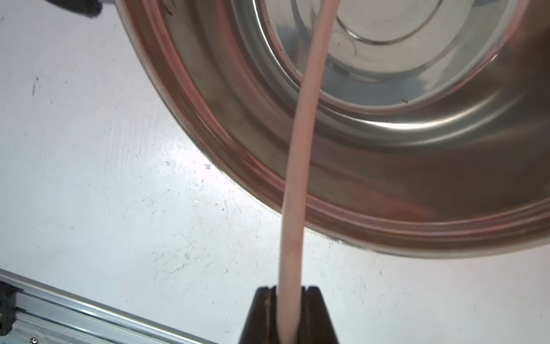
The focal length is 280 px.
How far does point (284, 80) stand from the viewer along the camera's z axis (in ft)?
0.694

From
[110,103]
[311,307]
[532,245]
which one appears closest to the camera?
[311,307]

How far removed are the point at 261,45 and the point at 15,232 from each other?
12.86 inches

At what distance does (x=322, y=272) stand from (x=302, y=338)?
22.3cm

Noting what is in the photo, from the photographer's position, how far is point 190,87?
126mm

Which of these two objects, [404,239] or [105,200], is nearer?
[404,239]

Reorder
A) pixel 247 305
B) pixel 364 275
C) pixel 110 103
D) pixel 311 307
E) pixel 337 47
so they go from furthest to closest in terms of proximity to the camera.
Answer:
pixel 247 305 → pixel 364 275 → pixel 110 103 → pixel 337 47 → pixel 311 307

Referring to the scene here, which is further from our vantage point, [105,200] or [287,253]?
[105,200]

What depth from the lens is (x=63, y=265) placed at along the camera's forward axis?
0.330 metres

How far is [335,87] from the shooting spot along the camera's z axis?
0.212m

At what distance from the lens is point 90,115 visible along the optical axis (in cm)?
25.6

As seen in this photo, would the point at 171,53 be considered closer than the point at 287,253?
No

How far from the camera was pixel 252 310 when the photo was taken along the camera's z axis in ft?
0.280

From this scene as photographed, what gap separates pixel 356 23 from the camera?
0.637 feet

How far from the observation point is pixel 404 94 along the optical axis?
20.7cm

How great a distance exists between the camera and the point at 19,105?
26.2 cm

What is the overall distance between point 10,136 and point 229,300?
0.262 m

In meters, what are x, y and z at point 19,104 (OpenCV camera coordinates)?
(-0.230, -0.058, 0.261)

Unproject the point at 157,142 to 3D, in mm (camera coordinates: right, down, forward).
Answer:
(-105, -26, 257)

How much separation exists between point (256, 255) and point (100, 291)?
0.622 ft

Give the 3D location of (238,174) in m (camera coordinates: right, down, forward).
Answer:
(-0.016, 0.000, 0.122)

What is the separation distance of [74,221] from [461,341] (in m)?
0.424

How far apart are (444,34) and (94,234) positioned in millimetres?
368
